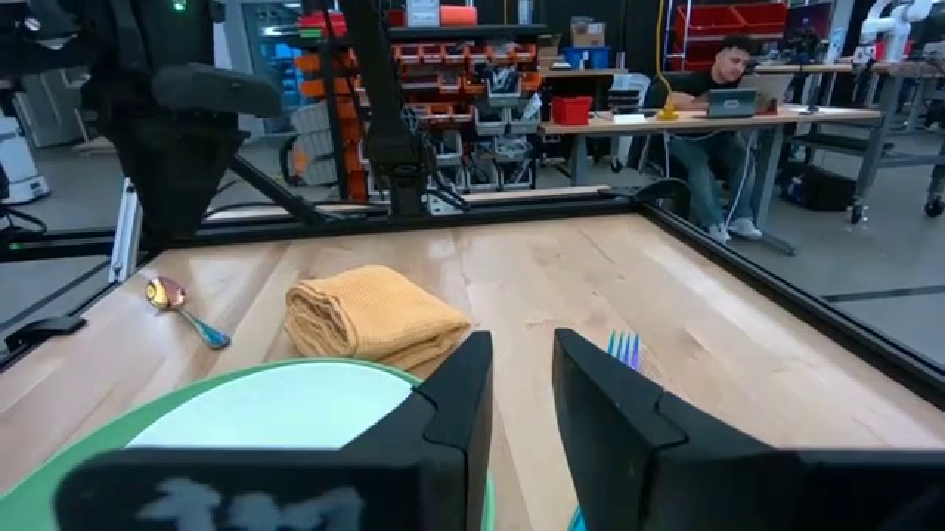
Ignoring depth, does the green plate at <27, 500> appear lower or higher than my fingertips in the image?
lower
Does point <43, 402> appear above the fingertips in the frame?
no
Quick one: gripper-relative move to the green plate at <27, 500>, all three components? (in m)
0.242 m to the left, 0.143 m down and 0.088 m forward
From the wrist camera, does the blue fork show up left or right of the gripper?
right
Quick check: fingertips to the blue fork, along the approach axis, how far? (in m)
0.255 m
